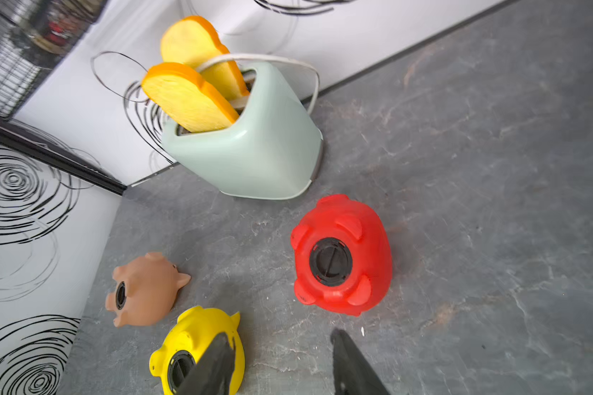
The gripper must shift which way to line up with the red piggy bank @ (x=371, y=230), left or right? Right.
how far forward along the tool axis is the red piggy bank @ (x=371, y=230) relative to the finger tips 0.137 metres.
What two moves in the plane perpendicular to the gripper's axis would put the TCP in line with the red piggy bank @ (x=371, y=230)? Right 0.087 metres, then down 0.036 metres.
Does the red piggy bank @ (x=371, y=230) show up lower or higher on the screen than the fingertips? Higher.
